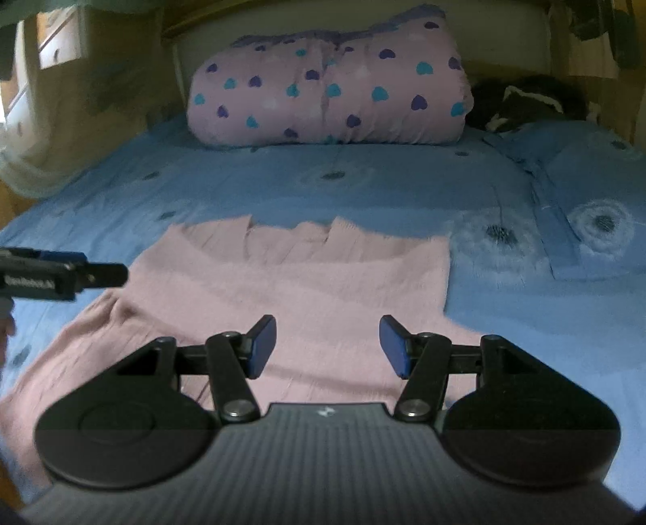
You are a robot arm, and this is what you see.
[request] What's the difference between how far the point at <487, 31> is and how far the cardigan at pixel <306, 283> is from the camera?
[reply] 565 mm.
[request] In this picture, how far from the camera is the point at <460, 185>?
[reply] 533 mm.
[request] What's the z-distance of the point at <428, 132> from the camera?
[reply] 723 mm.
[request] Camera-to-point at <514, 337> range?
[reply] 232 mm.
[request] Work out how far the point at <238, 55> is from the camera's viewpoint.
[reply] 775 mm.
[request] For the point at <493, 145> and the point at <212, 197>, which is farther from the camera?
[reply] The point at <493, 145>.
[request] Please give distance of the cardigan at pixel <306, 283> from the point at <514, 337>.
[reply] 219 mm.
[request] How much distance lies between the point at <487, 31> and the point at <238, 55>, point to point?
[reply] 1015 mm.
